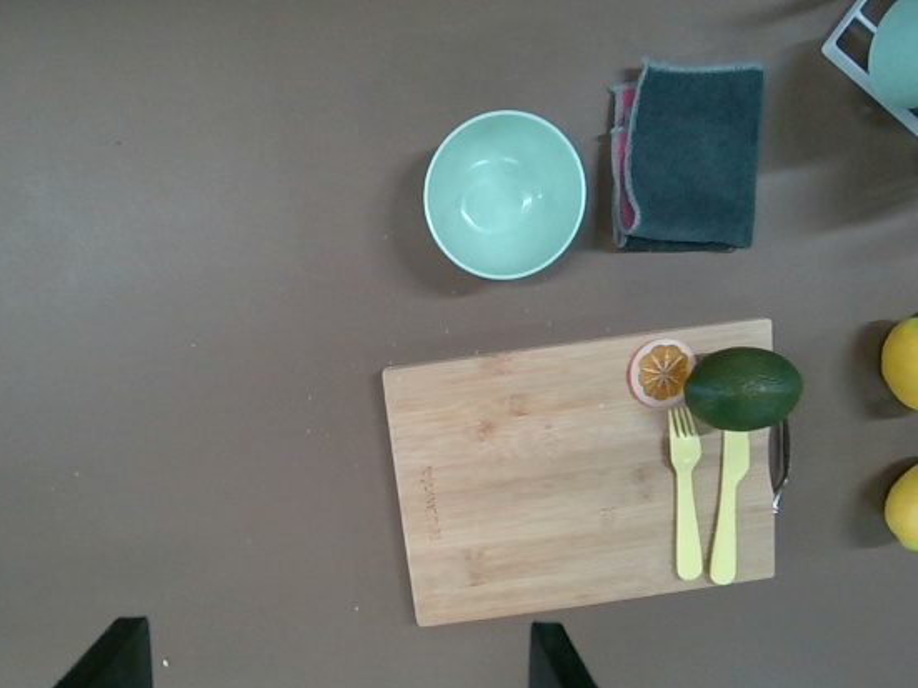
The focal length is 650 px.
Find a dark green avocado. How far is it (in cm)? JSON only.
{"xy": [742, 387], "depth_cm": 48.7}
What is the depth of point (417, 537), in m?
0.57
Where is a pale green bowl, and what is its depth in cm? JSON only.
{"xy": [505, 195], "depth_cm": 51.2}
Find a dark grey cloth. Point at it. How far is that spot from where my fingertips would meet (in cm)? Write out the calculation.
Where the fingertips would meet: pixel (346, 637), depth ≈ 16.4 cm
Dark grey cloth: pixel (690, 154), depth ≈ 50.6 cm
Ahead = object depth − fingertip depth = 50.6 − 16.4 = 34.2 cm
Right of the fingertips ≈ 24.9 cm
Down from the fingertips ≈ -25.6 cm
Total distance = √(ahead² + right² + down²) = √(34.2² + 24.9² + (-25.6)²) = 49.4 cm
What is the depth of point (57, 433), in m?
0.56
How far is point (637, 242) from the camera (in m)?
0.53
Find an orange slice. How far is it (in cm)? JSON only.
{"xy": [662, 370], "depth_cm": 53.7}
